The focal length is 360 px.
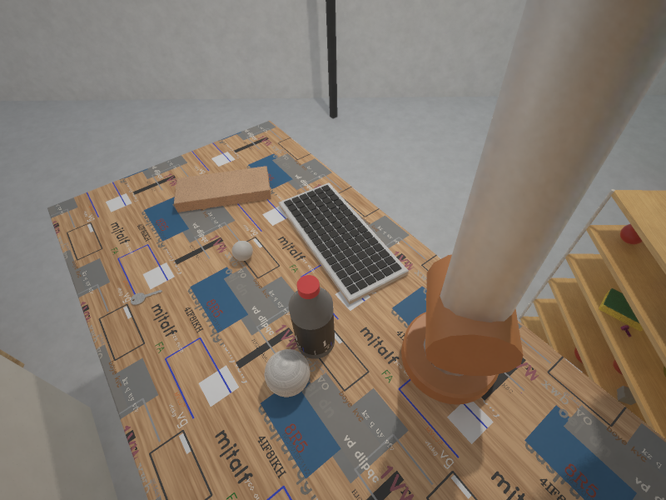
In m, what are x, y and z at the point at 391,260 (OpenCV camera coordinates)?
(0.111, 0.020, 0.687)

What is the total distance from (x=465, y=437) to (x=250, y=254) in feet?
1.543

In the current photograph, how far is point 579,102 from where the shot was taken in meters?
0.214

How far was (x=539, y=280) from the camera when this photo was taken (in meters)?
1.665

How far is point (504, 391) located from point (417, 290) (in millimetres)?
209

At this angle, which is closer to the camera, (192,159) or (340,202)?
(340,202)

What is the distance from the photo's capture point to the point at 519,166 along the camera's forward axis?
0.259m

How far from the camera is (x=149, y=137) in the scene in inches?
99.44

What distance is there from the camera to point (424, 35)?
2.462 m

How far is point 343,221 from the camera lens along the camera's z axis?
758 mm

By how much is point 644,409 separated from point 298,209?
38.47 inches

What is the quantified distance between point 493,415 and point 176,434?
0.454 metres

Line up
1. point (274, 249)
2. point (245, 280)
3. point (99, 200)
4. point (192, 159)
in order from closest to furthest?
point (245, 280)
point (274, 249)
point (99, 200)
point (192, 159)

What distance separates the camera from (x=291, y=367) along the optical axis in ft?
1.664

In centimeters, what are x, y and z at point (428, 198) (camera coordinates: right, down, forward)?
(53.7, -28.9, 204.2)

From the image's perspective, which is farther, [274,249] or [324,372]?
[274,249]

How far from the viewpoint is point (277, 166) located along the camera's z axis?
2.996ft
